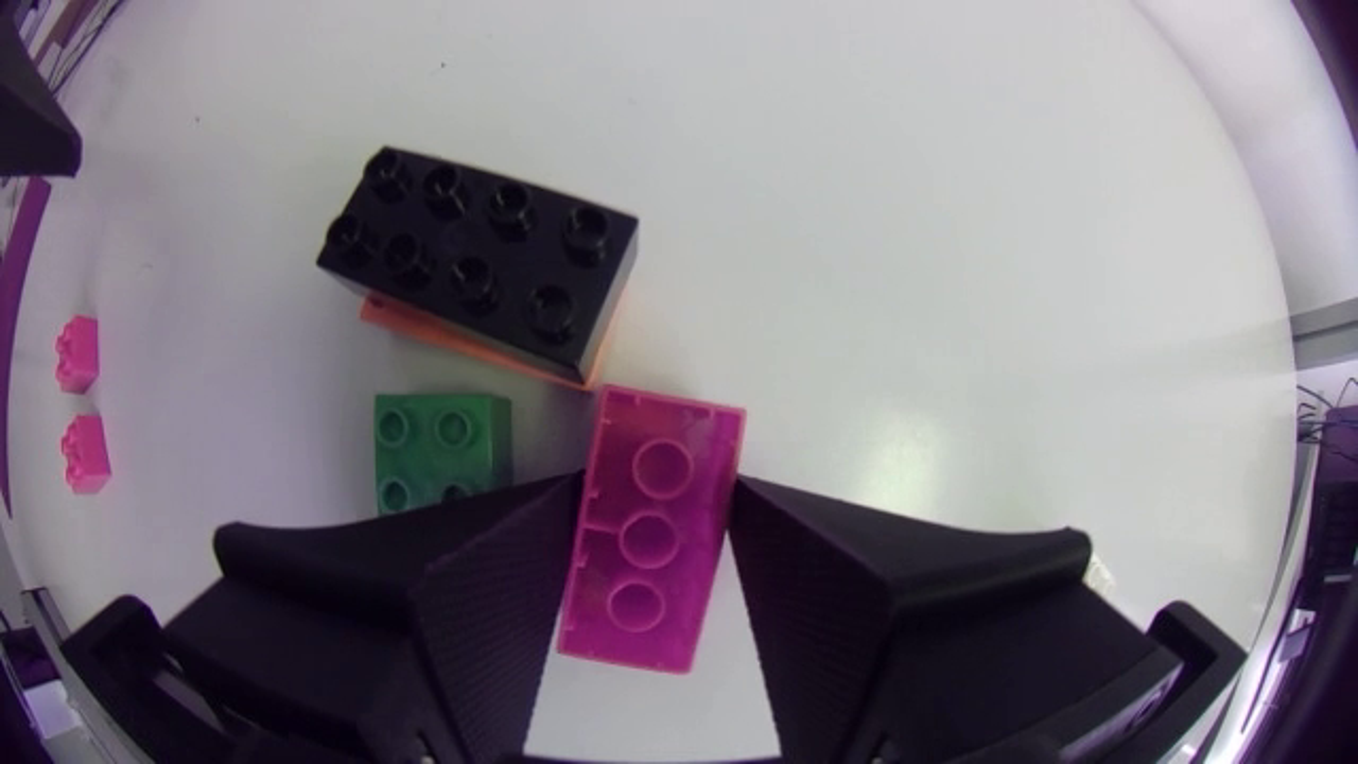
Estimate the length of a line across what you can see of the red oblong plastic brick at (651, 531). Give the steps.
Real size ≈ 4.0 cm
Edges: (578, 518), (722, 545)
Apparent size = √((722 - 578)² + (545 - 518)²) = 147 px
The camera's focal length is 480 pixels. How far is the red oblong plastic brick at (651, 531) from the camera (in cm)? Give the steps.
Distance from the camera = focal length × real size / apparent size = 480 × 4.0 / 147 = 13.1 cm
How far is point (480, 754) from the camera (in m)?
0.066
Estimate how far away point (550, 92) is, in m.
0.134
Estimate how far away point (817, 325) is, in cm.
12.8
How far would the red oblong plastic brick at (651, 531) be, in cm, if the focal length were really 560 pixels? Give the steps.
Distance from the camera = focal length × real size / apparent size = 560 × 4.0 / 147 = 15.2 cm
